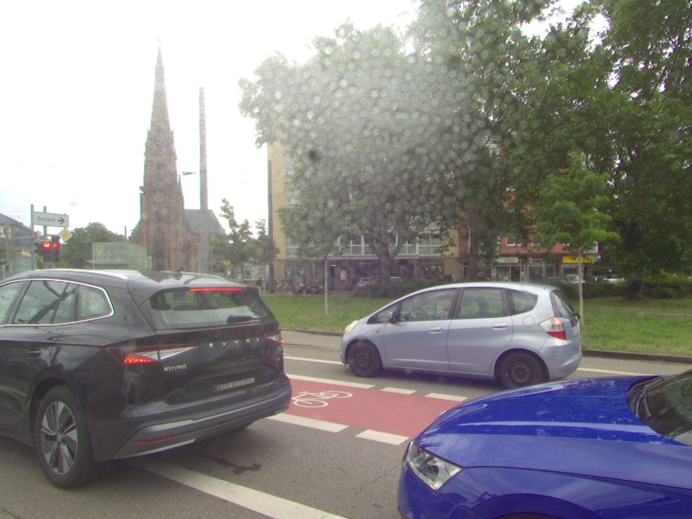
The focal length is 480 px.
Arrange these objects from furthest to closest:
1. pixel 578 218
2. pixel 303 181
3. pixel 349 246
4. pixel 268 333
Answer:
pixel 349 246, pixel 303 181, pixel 578 218, pixel 268 333

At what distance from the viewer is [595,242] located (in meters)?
12.5

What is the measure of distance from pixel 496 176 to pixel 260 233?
19.2 metres

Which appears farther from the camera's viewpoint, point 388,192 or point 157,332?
point 388,192

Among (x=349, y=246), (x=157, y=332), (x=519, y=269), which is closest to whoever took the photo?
(x=157, y=332)

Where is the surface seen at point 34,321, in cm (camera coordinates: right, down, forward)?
(-276, 53, 439)

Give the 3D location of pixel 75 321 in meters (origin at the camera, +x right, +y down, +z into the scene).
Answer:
(-2.10, 0.47, 3.84)

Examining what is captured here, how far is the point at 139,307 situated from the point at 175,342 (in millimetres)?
375

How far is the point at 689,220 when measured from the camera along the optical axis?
73.5 feet

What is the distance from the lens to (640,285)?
2607 cm

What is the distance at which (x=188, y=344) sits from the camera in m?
3.55

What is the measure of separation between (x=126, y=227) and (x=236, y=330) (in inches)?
2958

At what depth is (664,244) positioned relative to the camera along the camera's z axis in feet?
81.4

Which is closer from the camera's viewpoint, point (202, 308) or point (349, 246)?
point (202, 308)

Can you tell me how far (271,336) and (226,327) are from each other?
1.85 feet

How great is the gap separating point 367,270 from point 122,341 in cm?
4895

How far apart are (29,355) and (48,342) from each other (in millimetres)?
313

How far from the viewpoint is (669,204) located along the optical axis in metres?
28.4

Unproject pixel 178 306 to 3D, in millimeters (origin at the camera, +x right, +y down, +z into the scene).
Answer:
(-1295, 350, 3786)

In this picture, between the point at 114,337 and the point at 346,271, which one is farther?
the point at 346,271

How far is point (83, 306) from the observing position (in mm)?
3931

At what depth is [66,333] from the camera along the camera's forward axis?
373cm

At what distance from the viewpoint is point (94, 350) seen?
3555 mm
